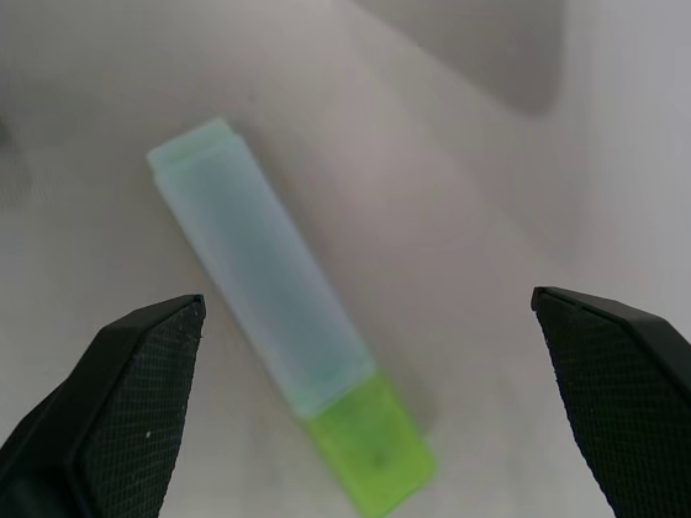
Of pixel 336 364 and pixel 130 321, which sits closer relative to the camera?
pixel 130 321

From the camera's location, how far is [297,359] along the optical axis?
0.145 m

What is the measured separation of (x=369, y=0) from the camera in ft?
0.538

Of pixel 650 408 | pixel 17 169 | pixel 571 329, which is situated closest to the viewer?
pixel 650 408

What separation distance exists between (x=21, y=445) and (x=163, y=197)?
0.306 feet

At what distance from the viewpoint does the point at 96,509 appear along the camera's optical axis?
5.6 cm

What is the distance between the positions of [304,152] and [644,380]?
114 mm

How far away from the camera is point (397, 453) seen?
145 millimetres

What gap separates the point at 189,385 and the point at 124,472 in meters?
0.030

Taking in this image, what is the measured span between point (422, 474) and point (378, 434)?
0.018 m

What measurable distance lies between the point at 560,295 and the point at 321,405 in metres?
0.078

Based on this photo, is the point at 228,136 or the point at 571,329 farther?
the point at 228,136

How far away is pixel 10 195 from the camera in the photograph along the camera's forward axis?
0.428 feet

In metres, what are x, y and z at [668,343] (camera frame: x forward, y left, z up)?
(0.071, -0.046, -0.012)

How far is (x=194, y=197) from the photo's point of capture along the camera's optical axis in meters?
0.138

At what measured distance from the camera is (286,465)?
14.2cm

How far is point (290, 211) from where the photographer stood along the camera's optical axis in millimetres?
152

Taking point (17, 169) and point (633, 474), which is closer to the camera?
point (633, 474)

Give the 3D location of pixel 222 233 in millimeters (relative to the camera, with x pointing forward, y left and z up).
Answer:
(141, 36, 7)

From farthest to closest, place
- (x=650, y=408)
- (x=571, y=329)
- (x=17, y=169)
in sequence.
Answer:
(x=17, y=169)
(x=571, y=329)
(x=650, y=408)

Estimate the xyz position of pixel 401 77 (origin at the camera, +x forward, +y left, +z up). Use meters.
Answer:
(0.168, -0.019, 0.062)

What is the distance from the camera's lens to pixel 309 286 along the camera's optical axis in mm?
150
